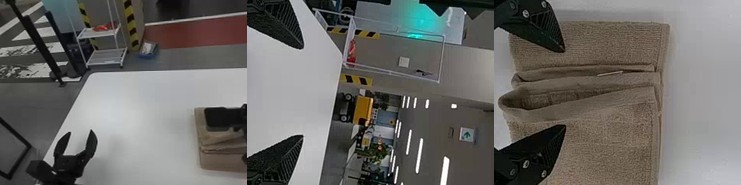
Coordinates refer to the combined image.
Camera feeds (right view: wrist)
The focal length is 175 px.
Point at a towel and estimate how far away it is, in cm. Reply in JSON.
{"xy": [615, 149], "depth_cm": 21.3}
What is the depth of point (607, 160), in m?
0.216
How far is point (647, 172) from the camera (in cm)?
21.1
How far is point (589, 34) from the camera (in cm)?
19.3
